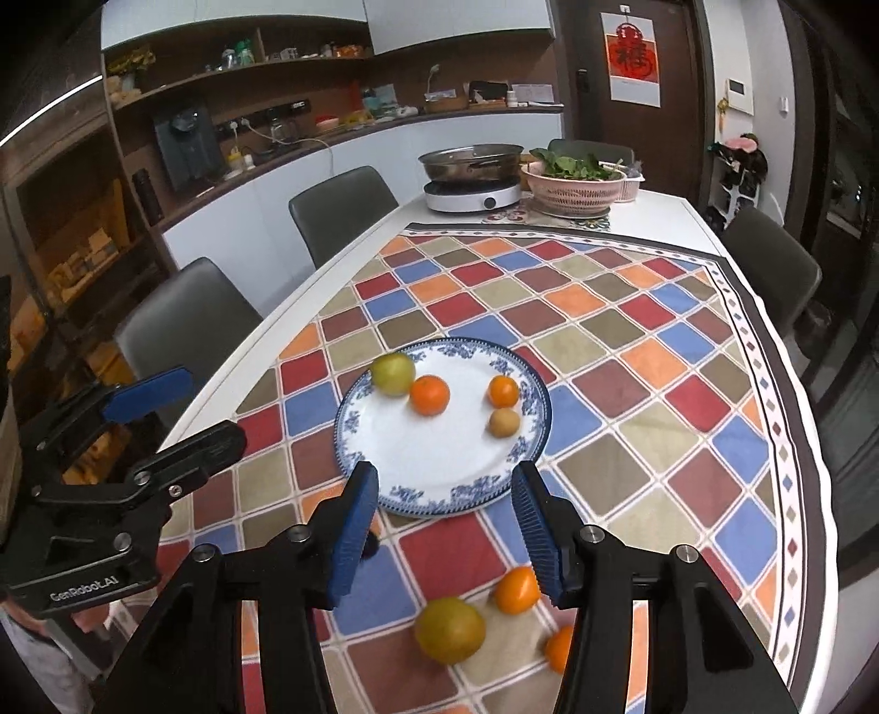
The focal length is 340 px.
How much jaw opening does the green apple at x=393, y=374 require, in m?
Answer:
0.048 m wide.
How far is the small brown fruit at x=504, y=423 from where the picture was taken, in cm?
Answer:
It's 30.0 cm away.
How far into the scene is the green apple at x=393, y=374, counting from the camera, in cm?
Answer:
34.1 cm.
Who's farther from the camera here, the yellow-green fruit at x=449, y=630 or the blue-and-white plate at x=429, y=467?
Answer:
The blue-and-white plate is the more distant one.
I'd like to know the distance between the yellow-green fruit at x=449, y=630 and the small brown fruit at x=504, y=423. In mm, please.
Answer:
approx 183 mm
